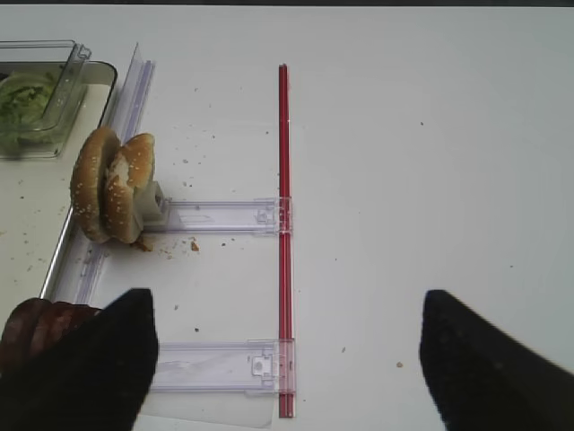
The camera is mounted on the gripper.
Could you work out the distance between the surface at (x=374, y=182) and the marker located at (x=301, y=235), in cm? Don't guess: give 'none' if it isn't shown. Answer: none
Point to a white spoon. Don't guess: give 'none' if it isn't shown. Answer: none
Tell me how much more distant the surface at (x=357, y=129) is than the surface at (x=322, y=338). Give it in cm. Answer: Around 14.0cm
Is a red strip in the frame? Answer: Yep
